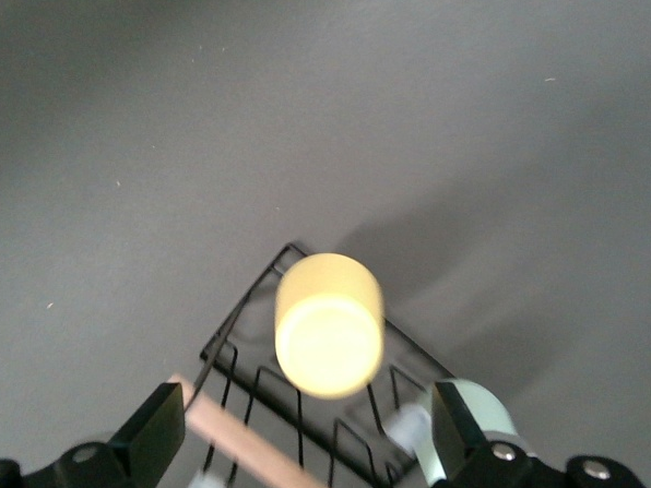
(1) From the camera, how far is the spot at (291, 346)?
Solution: 0.219 meters
(2) Which has the larger distance to the camera, the yellow cup seen at (327, 324) or the spot at (87, 358)?
Solution: the spot at (87, 358)
(3) is the spot at (544, 110) further away than 0.2 meters from cam
Return a boolean.
Solution: true
(4) Along the viewing direction, how far away is the spot at (385, 139)?
Solution: 0.354 meters
(5) Along the viewing direction, how far away is the spot at (359, 466)?
Solution: 0.402 meters
